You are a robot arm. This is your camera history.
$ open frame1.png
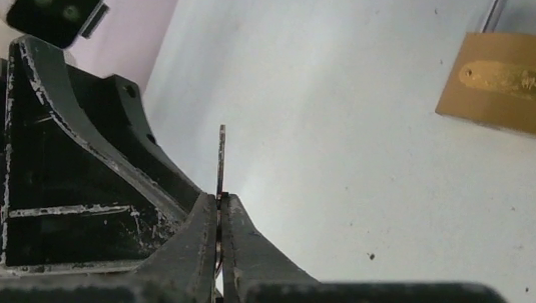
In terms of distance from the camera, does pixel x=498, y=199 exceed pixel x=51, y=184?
Yes.
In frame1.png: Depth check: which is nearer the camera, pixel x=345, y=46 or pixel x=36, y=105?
Pixel x=36, y=105 sits closer.
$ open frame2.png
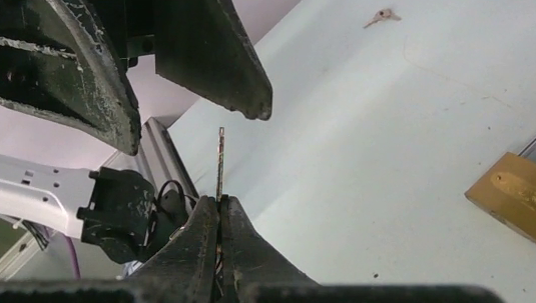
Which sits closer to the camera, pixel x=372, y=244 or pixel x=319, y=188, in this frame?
Pixel x=372, y=244.
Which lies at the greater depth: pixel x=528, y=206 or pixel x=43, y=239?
Looks like pixel x=43, y=239.
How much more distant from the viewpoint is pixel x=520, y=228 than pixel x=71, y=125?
8.0 inches.
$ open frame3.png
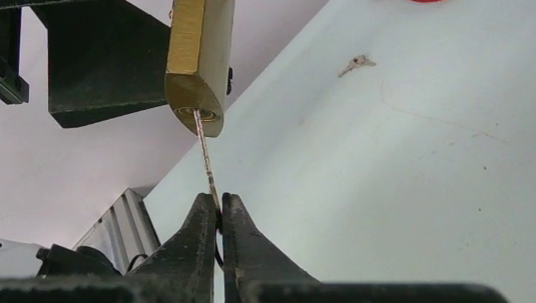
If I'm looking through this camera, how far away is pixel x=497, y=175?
Maybe 13.5 inches.
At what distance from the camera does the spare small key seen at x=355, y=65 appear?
Maybe 21.2 inches.
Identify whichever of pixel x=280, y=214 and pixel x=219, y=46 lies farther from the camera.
Pixel x=280, y=214 is the more distant one.
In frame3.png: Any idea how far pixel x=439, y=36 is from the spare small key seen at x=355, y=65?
Around 3.9 inches, point to point.
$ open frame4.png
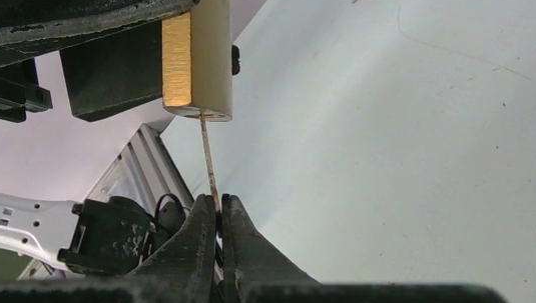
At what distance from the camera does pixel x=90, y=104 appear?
It's 7.3 inches away.
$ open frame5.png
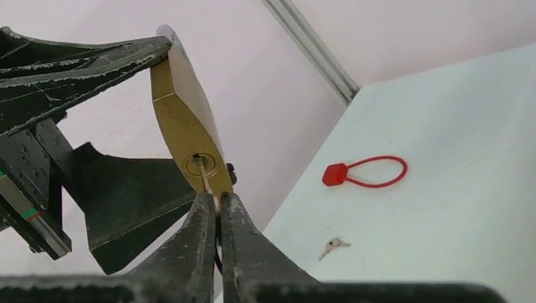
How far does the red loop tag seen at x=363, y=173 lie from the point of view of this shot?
26.0 inches from the camera.
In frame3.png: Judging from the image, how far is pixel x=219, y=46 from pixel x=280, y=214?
About 13.5 inches apart.
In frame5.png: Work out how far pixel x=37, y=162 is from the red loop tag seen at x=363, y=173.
I get 20.9 inches.
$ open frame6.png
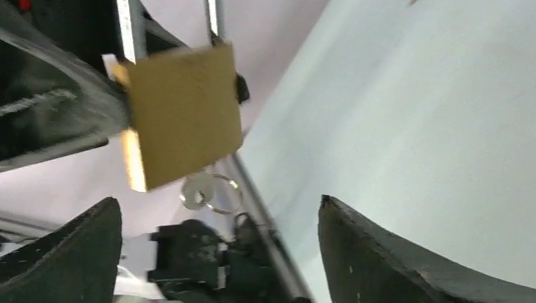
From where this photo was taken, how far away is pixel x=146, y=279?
Looks like 17.6 inches.
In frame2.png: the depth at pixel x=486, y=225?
About 14.4 inches from the camera.
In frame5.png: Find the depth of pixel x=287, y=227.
I'd say 27.0 inches.
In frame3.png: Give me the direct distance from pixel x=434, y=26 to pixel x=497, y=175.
They're about 8.4 inches apart.
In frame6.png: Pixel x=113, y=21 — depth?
Looks like 9.6 inches.
